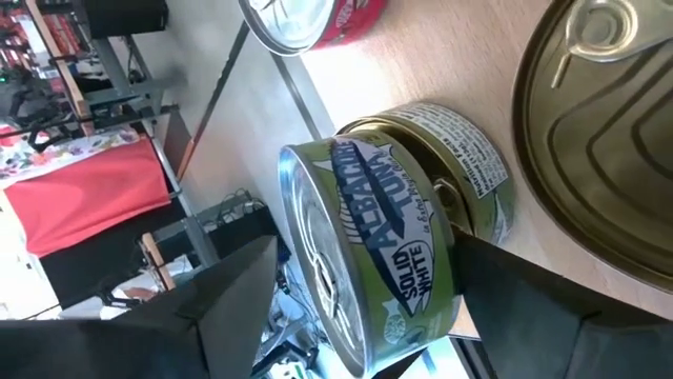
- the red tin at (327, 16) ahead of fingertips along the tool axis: 54 millimetres
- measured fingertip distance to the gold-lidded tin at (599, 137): 68 millimetres
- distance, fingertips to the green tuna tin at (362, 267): 19 millimetres
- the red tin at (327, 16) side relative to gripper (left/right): Left
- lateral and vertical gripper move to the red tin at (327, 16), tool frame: 15 millimetres to the left / 75 millimetres up
